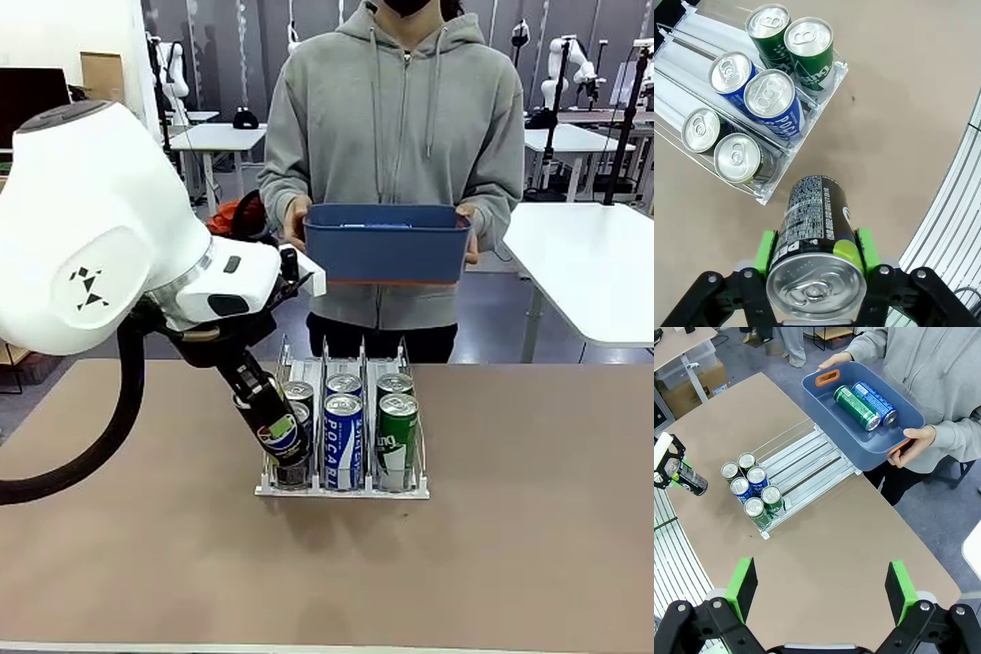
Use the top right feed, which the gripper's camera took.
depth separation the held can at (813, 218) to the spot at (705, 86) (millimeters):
255
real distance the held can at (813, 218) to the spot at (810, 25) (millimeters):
211
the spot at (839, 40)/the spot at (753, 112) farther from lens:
spot at (839, 40)
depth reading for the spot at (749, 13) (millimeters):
399
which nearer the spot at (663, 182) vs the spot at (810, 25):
spot at (810, 25)
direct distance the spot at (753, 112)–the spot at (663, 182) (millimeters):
274
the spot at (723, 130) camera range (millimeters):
259
